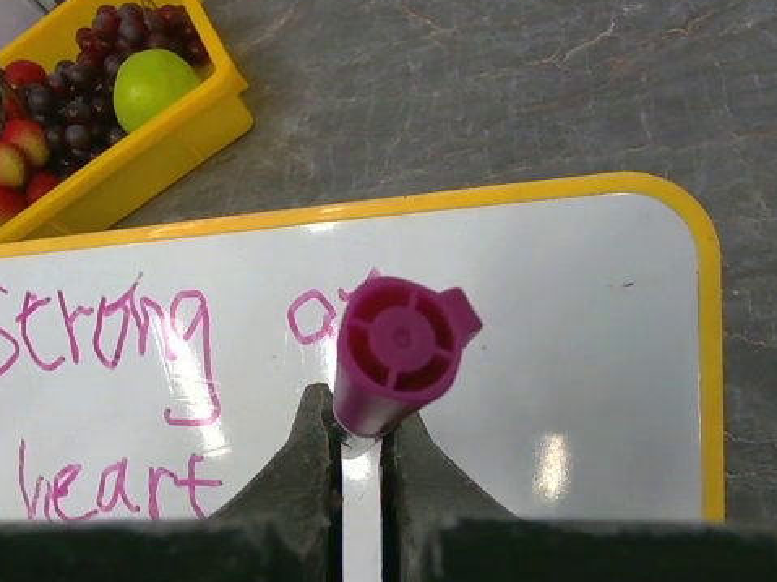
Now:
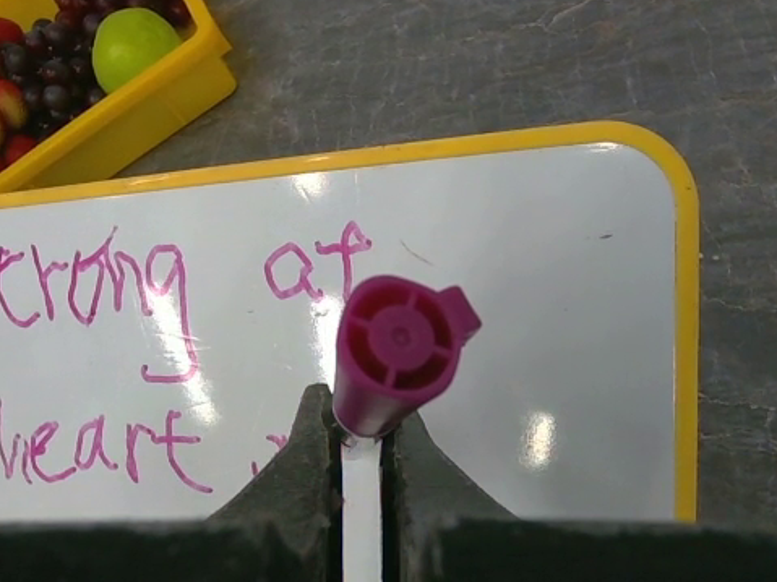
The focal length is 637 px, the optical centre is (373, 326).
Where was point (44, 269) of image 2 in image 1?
[70, 314]
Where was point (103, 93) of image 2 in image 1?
[123, 132]
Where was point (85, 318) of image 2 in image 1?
[109, 362]
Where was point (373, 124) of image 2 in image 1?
[389, 159]
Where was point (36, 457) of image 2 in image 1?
[58, 499]
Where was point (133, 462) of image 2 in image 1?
[155, 505]
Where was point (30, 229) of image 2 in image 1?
[57, 274]
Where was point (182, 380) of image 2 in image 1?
[205, 423]
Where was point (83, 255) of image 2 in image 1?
[109, 300]
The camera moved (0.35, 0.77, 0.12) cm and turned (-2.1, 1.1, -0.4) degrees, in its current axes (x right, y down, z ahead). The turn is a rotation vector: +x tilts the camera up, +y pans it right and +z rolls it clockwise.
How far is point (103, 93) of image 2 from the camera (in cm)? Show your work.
Match in image 1: (123, 132)
Lens distortion: small
With the camera's turn undone = (123, 132) rotated by (2.1, -1.1, 0.4) degrees = (107, 103)
Parallax in y = 103 - 93 = 10 px
Pixels from centre = 103 - 326 = -223 px
Depth = (focal length * move down - pixels from centre * move ahead) / parallax = (637 * 0.77 - (-223) * 0.12) / 10 = (490.49 - (-26.76)) / 10 = 517.25 / 10 = 51.7 cm
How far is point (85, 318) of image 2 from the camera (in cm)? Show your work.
Match in image 1: (109, 362)
Lens distortion: small
With the camera's turn undone = (109, 362) rotated by (2.1, -1.1, 0.4) degrees = (95, 337)
Parallax in y = 337 - 318 = 19 px
Pixels from centre = 337 - 326 = 11 px
Depth = (focal length * move down - pixels from centre * move ahead) / parallax = (637 * 0.77 - 11 * 0.12) / 19 = (490.49 - 1.32) / 19 = 489.17 / 19 = 25.7 cm
